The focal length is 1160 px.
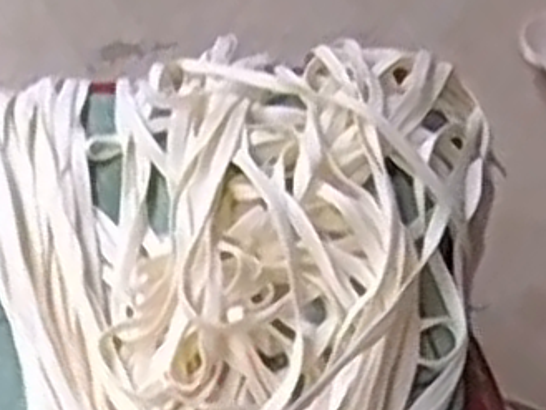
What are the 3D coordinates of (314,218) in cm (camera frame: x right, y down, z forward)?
(2.1, 0.7, 57.7)

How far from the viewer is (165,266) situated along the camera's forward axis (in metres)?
0.550

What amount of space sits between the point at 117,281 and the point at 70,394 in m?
0.065

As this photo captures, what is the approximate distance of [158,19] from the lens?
3.872 feet

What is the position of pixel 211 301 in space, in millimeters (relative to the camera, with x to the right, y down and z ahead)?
(-28, 44, 530)

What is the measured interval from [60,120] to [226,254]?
0.147m

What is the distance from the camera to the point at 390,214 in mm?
573

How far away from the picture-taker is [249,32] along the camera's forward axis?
1193mm

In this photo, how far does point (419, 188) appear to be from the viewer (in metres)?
0.602

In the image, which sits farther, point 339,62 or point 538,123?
point 538,123

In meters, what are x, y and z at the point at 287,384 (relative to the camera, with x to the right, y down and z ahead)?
(0.007, 0.083, 0.536)

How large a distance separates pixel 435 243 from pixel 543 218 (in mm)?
430

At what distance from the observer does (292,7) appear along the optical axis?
1.202 meters

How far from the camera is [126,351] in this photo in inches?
21.58

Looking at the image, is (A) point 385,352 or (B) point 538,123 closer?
(A) point 385,352

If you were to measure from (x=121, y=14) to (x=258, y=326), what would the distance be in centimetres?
70.4

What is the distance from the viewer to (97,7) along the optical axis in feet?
3.880

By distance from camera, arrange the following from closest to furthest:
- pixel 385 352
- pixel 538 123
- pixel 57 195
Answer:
pixel 385 352 < pixel 57 195 < pixel 538 123

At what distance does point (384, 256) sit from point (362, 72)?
0.385 ft

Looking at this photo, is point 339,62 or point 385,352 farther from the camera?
point 339,62

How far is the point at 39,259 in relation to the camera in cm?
57.2

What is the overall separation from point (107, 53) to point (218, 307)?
0.669m

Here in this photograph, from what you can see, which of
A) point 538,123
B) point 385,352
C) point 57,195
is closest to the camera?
point 385,352
